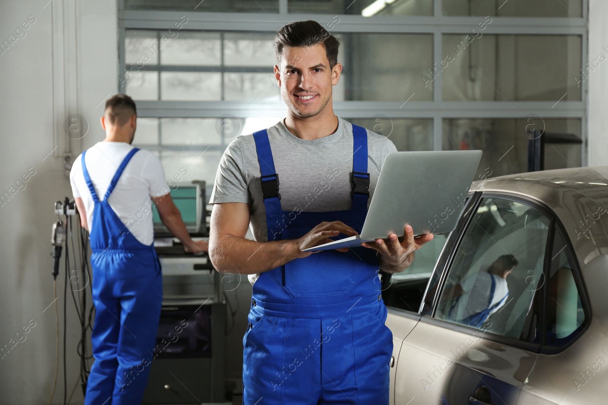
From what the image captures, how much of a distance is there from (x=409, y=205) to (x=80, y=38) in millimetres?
3042

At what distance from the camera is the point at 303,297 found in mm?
1252

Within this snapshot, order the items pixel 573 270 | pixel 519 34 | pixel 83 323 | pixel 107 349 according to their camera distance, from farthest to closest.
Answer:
pixel 519 34, pixel 83 323, pixel 107 349, pixel 573 270

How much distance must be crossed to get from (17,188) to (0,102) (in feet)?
1.89

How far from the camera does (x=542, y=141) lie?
2299 millimetres

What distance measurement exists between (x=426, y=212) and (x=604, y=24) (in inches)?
140

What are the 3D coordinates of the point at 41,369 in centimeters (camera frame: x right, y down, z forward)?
(-176, 112, 335)

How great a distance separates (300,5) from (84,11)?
4.97 ft

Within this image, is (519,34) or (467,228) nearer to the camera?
(467,228)

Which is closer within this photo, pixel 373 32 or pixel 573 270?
pixel 573 270

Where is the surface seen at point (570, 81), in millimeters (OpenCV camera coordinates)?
(2106, -959, 3945)

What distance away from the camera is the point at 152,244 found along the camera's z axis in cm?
268

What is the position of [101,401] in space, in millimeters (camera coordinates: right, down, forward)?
(-1066, 1051, 2627)

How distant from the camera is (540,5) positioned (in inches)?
154

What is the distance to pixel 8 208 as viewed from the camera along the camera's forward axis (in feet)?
10.8

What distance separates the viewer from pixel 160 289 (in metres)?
2.69

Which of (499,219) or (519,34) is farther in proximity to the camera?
(519,34)

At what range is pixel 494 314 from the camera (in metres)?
1.24

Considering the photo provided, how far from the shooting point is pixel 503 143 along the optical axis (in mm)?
3957

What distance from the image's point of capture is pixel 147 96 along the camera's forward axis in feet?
12.0

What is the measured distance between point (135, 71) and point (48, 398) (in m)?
2.34

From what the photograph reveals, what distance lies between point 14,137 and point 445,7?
127 inches

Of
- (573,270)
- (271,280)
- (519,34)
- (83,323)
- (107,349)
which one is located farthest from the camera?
(519,34)
